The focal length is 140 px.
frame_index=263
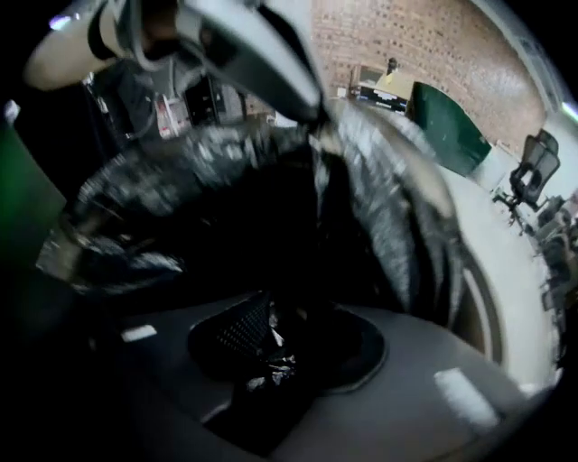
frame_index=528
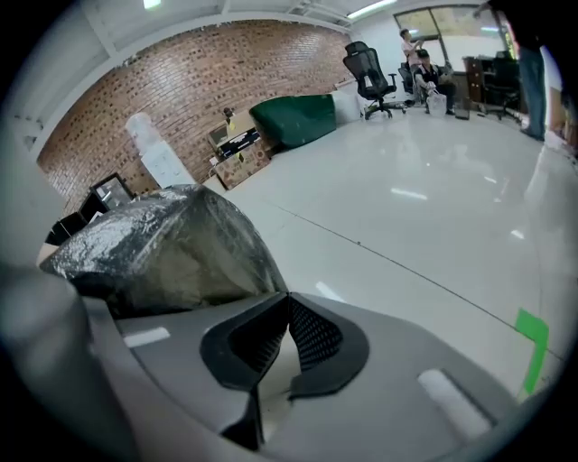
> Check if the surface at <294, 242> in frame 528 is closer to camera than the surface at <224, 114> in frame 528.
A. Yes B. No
A. Yes
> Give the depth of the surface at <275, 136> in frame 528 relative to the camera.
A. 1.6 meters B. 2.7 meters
A. 1.6 meters
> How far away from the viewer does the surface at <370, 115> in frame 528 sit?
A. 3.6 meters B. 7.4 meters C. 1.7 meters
C. 1.7 meters
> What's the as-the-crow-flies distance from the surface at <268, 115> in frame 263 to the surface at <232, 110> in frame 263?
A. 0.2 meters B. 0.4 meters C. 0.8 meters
B. 0.4 meters
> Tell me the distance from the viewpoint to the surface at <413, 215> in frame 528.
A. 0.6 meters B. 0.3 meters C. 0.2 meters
B. 0.3 meters
